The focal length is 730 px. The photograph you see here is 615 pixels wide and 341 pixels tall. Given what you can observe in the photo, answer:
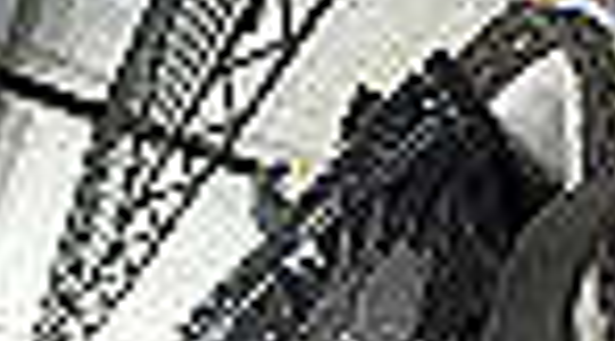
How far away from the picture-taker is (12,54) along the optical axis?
89.1 centimetres

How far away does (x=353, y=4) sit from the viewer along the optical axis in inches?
31.86

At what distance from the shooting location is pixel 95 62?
0.899 meters

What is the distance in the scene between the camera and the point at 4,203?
47.10 inches
